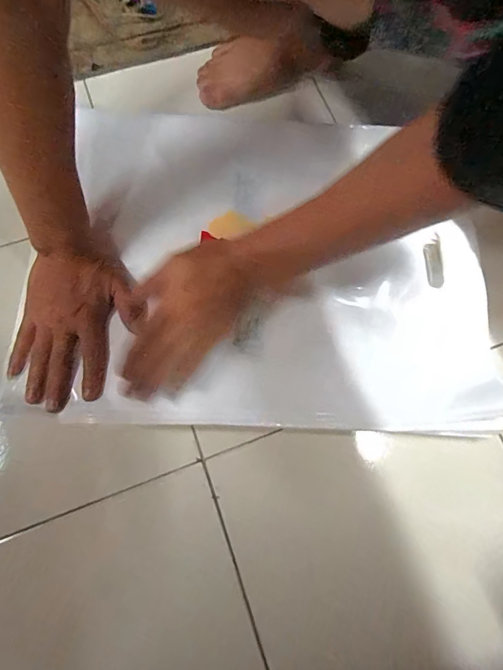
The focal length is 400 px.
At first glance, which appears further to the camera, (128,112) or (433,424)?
(128,112)

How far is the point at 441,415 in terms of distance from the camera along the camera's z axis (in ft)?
1.361

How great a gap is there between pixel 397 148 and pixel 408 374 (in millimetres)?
231

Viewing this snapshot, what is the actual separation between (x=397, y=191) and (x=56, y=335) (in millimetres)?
340

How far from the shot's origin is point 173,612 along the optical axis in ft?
1.350

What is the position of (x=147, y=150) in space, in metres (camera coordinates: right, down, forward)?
(-0.130, -0.231, 0.470)

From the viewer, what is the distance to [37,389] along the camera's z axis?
397 millimetres

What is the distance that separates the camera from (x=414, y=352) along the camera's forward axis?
1.411 feet

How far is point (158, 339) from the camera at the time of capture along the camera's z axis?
1.193 ft

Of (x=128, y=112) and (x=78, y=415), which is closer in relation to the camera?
(x=78, y=415)

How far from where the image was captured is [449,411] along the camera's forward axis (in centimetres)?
41.4

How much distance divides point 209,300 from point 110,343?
122 millimetres

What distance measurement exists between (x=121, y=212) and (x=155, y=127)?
0.439 feet

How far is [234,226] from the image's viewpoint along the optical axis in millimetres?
449

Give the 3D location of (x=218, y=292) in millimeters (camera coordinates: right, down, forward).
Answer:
(-32, -41, 376)

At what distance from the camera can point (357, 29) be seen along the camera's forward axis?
0.352 metres

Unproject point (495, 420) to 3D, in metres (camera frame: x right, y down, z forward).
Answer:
(0.232, 0.079, 0.407)

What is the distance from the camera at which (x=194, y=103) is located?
1.633 ft

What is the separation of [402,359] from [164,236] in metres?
0.293

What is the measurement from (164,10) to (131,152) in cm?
23.3

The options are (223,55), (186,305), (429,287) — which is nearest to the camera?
(186,305)

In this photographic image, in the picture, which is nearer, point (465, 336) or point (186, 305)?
point (186, 305)

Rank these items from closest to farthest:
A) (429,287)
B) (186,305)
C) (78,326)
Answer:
(186,305) → (78,326) → (429,287)
